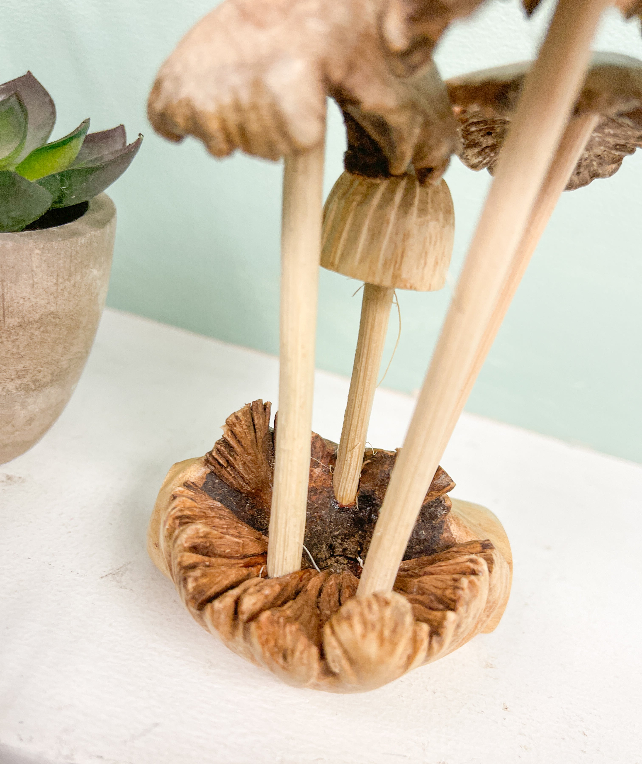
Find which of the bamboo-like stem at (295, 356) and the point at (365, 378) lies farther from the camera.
Between the bamboo-like stem at (295, 356) and the point at (365, 378), the greater distance from the camera belongs to the point at (365, 378).
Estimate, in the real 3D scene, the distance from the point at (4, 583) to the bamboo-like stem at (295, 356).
The estimated distance from the bamboo-like stem at (295, 356) to the point at (4, 583) is 105mm.
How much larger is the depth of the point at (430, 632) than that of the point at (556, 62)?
The distance from the camera to the point at (430, 632) minus the distance to the point at (556, 62) comes out to 32mm.
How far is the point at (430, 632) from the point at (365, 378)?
distance from the point at (430, 632) to the point at (365, 378) is roughly 64mm
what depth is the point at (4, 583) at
In this image, the depth of the point at (4, 583) is roughly 246mm.
